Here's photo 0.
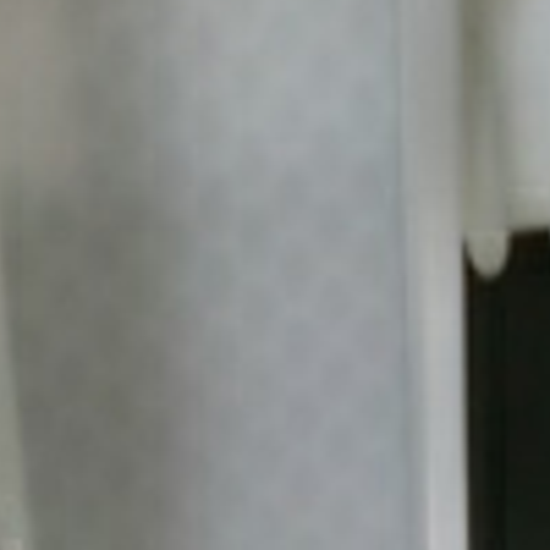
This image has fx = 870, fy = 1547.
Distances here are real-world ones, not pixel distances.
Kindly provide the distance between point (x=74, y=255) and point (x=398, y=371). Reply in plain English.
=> Close to 49 mm.
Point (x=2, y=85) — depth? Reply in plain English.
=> 127 mm, roughly.
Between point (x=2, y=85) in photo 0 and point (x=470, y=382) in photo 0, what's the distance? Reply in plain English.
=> The distance is about 73 mm.
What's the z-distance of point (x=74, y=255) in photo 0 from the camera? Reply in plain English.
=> Around 132 mm.
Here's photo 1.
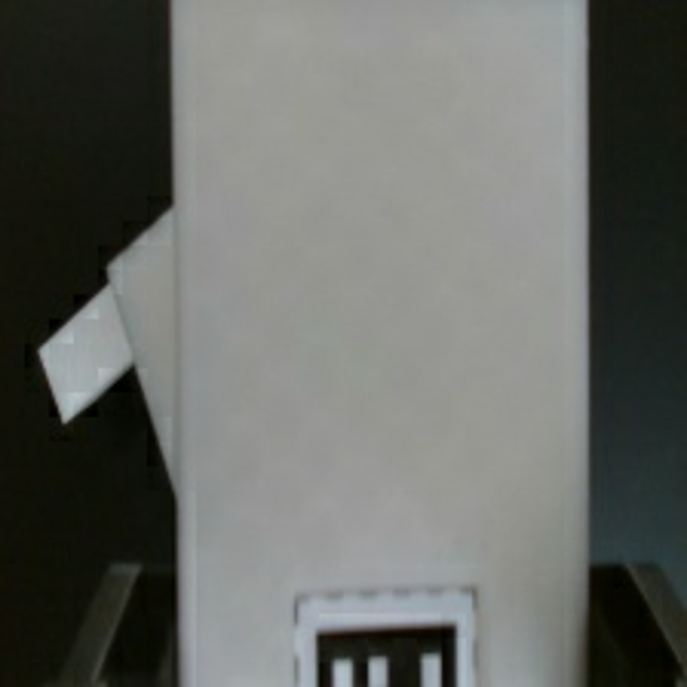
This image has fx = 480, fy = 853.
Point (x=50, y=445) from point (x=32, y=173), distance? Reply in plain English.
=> Roughly 73 mm.
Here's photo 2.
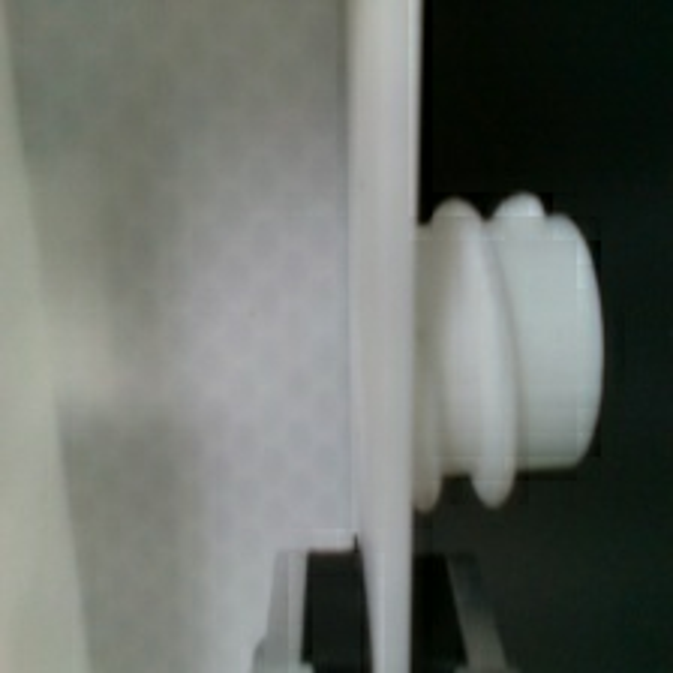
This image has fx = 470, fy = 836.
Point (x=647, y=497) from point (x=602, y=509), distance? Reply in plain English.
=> Best guess: 12 mm.
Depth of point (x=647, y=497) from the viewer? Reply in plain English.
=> I'd say 122 mm.
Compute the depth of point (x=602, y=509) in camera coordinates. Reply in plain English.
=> 122 mm.
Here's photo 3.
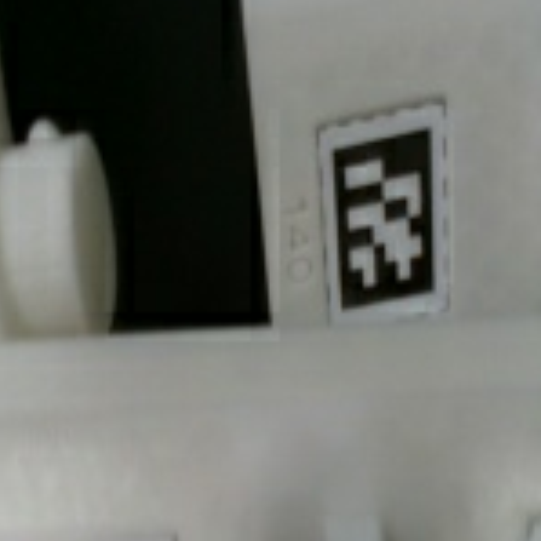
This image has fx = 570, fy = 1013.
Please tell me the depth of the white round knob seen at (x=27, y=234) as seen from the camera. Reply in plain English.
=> Maybe 93 mm.
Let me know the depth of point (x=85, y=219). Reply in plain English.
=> Maybe 96 mm.
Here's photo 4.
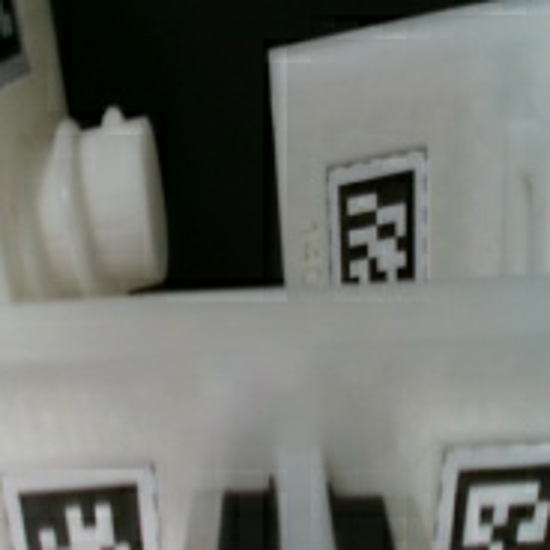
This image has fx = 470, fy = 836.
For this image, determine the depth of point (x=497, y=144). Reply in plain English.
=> Approximately 123 mm.
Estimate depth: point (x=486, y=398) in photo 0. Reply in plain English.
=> Somewhere near 133 mm.
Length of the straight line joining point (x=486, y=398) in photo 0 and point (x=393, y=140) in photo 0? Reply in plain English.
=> Around 28 mm.
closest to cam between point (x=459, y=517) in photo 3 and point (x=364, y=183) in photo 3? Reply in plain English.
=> Point (x=459, y=517) in photo 3 is closer.
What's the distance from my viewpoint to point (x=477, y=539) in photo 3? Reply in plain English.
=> It's 73 mm away.
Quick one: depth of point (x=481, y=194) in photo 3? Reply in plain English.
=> Roughly 115 mm.
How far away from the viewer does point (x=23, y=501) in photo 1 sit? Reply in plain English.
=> Close to 237 mm.
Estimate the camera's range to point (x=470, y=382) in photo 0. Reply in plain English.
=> Depth: 133 mm.
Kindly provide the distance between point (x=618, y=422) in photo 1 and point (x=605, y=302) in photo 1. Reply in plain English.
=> Around 36 mm, point to point.
